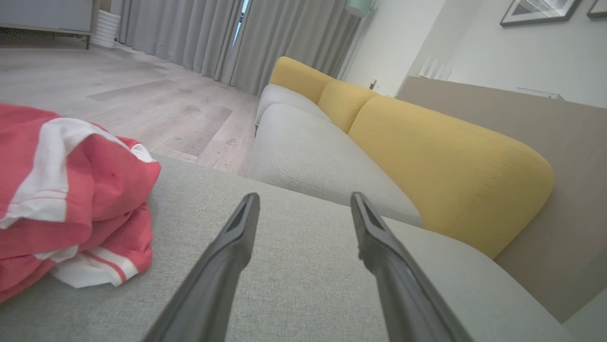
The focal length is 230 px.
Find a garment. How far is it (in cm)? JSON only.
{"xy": [67, 204], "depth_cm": 12.9}
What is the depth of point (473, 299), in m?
0.369
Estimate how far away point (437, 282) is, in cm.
36.7
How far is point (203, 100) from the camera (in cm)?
209.6
